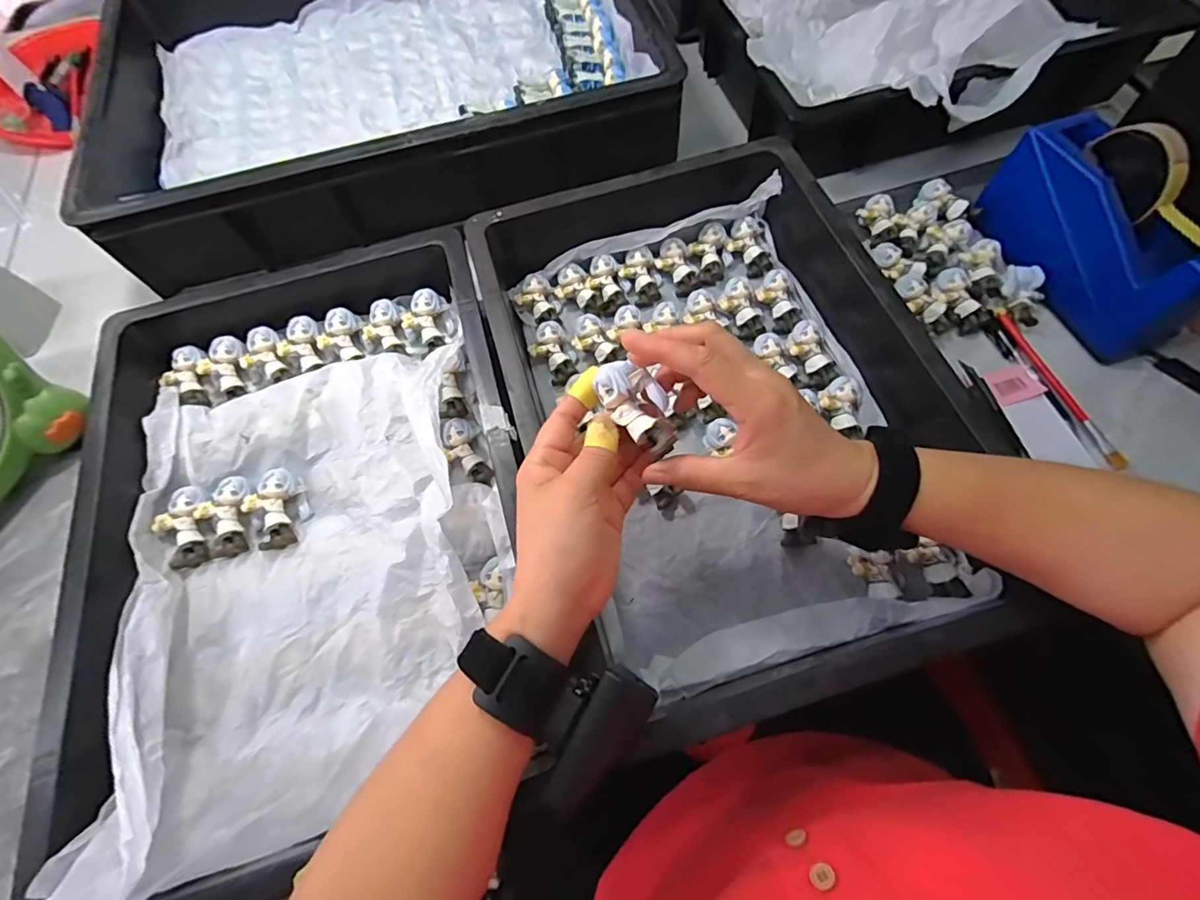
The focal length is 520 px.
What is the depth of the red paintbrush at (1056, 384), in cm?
43.8
